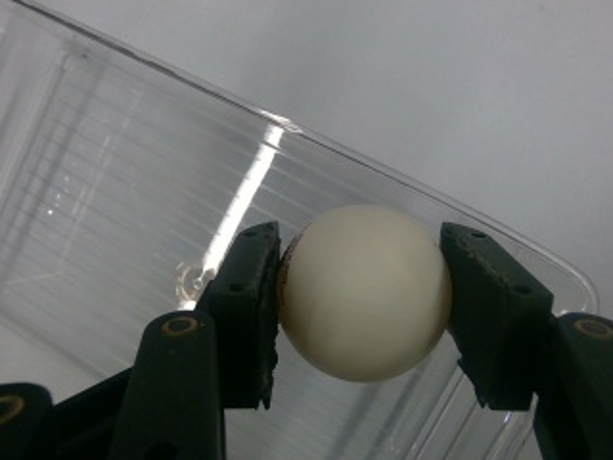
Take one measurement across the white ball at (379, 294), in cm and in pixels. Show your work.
Actual size ~ 3.6 cm
Opposite edges: (282, 294), (449, 294)
Apparent size = 449 - 282 = 167 px
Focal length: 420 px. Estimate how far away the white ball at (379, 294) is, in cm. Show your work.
Distance from the camera = focal length * actual size / apparent size = 420 * 3.6 / 167 = 9.1 cm
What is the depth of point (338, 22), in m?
0.197
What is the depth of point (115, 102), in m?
0.217
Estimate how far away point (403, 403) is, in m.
0.193
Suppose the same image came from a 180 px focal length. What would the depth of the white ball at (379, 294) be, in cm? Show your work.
Distance from the camera = focal length * actual size / apparent size = 180 * 3.6 / 167 = 3.9 cm
